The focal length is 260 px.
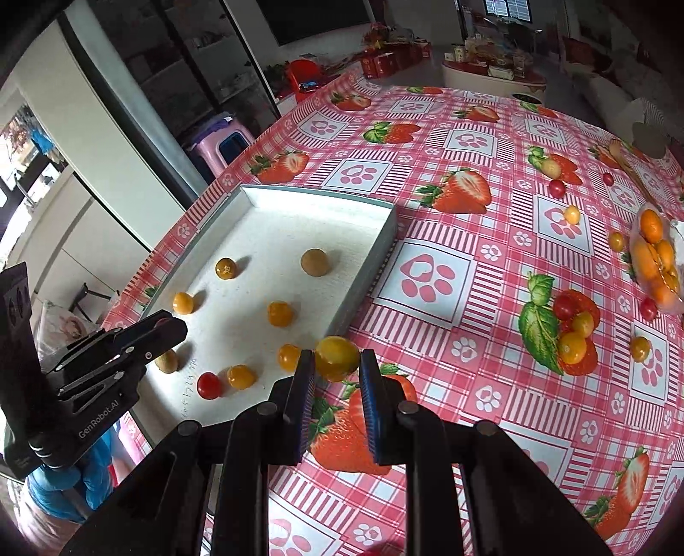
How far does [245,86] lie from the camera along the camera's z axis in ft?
4.514

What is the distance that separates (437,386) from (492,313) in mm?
71

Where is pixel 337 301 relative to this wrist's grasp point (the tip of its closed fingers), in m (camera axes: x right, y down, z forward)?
(0.001, -0.029, 0.089)

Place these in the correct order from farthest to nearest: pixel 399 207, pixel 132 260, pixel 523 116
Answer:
pixel 132 260 > pixel 523 116 > pixel 399 207

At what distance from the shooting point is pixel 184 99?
1079 mm

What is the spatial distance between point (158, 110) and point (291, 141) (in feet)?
4.661

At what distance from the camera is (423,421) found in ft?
0.234

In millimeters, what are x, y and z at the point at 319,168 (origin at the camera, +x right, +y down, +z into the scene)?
(-21, -173, 339)

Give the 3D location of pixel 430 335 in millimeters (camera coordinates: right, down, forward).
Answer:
(71, 32, 184)

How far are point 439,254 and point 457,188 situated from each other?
9.7 cm

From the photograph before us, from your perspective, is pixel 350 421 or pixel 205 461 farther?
pixel 350 421

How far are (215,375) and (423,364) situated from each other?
0.168 meters

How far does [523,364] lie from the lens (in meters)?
0.149

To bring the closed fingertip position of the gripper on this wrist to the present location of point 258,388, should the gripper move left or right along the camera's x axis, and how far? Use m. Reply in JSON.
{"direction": "left", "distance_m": 0.062}

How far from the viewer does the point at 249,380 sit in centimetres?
19.2

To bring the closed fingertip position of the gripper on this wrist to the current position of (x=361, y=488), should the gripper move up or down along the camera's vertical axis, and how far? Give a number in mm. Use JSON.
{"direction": "down", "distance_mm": 96}

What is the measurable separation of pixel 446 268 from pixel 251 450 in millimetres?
198

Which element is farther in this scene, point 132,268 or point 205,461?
point 132,268

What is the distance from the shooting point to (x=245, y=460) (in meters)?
0.056

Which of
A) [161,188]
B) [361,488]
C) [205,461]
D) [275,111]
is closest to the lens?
[205,461]

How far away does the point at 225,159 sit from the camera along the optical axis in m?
1.203

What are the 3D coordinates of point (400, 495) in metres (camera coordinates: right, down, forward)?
(0.043, 0.134, 0.131)

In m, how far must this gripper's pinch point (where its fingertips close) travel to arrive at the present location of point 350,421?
0.068

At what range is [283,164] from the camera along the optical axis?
14.34 inches

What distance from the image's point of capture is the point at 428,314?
0.630 ft

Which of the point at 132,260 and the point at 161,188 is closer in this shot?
the point at 161,188

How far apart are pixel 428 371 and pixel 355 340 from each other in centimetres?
6.0
